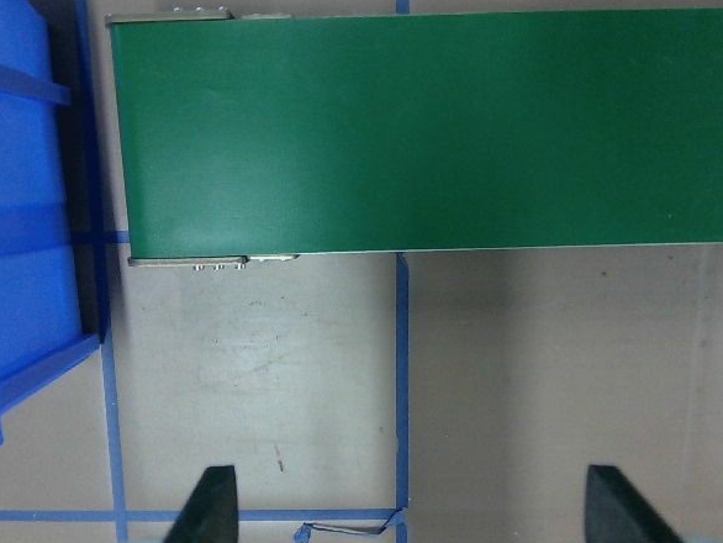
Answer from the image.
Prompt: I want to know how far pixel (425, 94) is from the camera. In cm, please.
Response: 36.7cm

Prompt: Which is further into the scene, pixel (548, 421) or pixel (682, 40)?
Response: pixel (548, 421)

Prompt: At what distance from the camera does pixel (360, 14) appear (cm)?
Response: 42.5cm

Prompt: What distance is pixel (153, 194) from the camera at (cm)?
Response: 38.0cm

